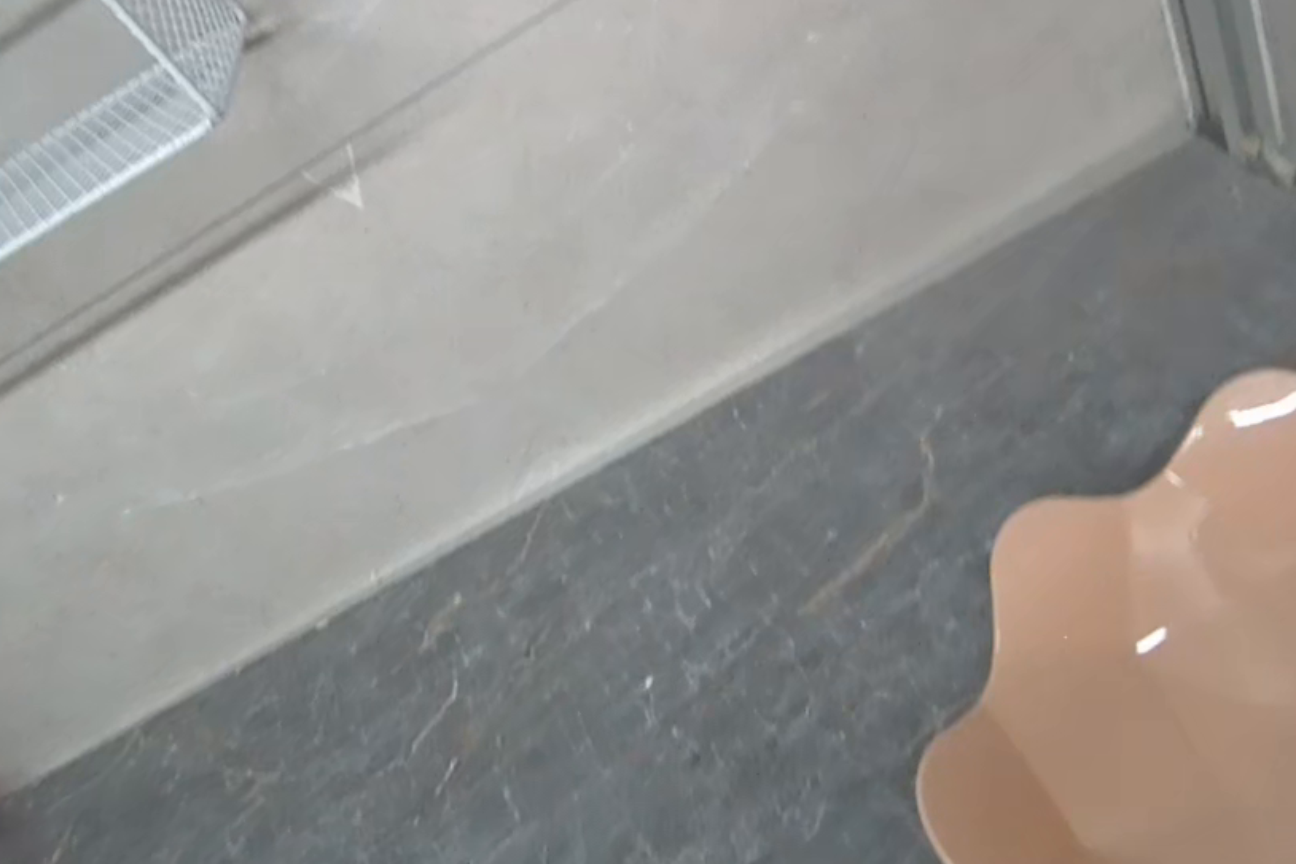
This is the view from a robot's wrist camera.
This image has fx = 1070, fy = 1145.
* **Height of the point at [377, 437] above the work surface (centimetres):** 7.1
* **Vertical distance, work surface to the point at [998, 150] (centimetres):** 2.8
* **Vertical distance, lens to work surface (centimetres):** 37.1
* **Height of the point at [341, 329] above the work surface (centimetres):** 13.9
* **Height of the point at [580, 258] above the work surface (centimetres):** 10.3
